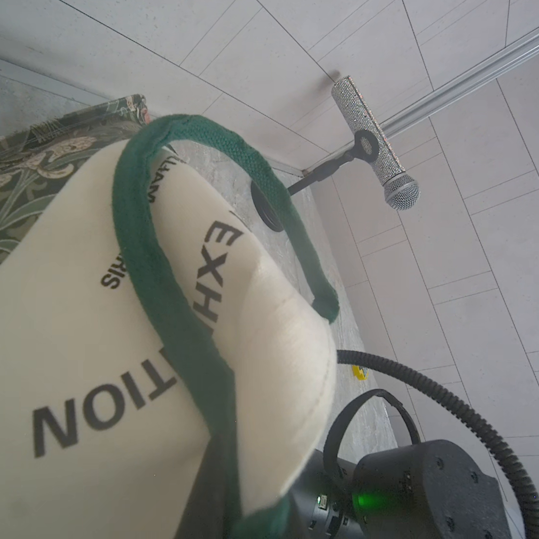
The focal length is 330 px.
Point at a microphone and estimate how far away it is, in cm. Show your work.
Location: (402, 191)
Opposite edges: (343, 78), (409, 208)
Apparent size = √((409 - 343)² + (208 - 78)²) = 146 px
Physical size ≈ 23.5 cm
Distance = focal length · physical size / apparent size = 330 · 23.5 / 146 = 53.1 cm
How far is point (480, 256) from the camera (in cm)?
71.3
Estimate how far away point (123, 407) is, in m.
0.105
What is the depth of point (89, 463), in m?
0.099
